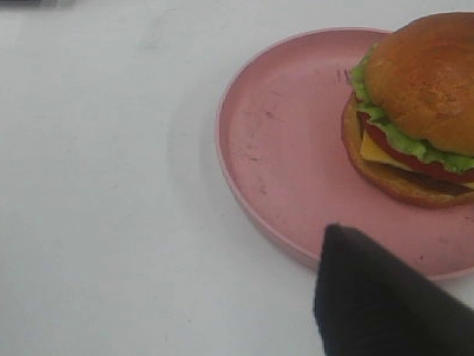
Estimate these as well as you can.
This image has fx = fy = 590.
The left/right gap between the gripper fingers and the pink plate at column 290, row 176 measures 10 cm right.
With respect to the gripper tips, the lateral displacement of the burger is 16 cm right.
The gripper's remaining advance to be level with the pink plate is 26 cm.
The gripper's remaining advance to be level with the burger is 20 cm.
